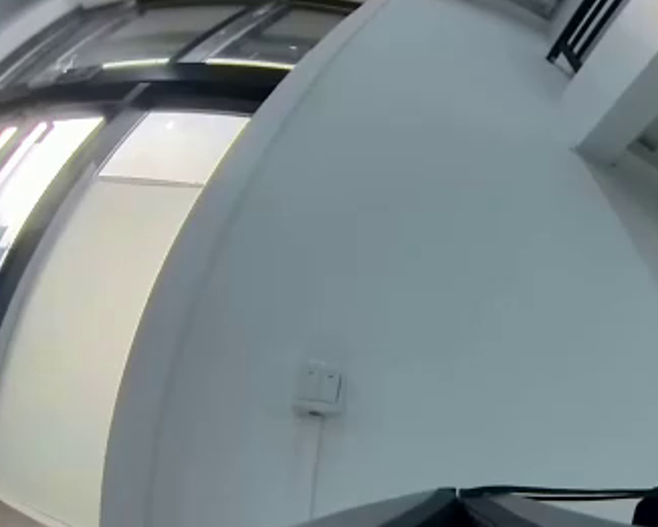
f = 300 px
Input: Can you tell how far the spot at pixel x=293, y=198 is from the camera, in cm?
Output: The spot at pixel x=293, y=198 sits about 80.4 cm away.
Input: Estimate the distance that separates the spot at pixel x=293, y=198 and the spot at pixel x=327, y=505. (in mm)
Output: That's roughly 675 mm.
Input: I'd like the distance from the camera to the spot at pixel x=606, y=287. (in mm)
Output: Close to 672 mm.
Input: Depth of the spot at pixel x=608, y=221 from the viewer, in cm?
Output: I'd say 84.3 cm.
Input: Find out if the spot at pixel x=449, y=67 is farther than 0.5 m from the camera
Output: yes
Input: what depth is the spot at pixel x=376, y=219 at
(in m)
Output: I'd estimate 0.771 m.
